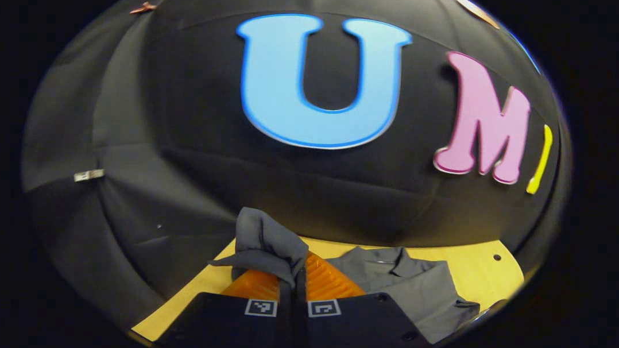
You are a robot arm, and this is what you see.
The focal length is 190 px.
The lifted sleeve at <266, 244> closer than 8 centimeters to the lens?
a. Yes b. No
b.
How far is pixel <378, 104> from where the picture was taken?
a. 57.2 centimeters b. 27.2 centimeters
b.
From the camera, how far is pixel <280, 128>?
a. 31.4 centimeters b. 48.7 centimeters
a.
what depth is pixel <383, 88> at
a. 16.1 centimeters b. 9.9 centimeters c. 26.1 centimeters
c.
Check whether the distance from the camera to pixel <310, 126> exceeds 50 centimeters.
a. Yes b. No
b.
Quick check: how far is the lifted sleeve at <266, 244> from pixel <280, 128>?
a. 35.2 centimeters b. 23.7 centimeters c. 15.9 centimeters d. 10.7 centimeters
b.
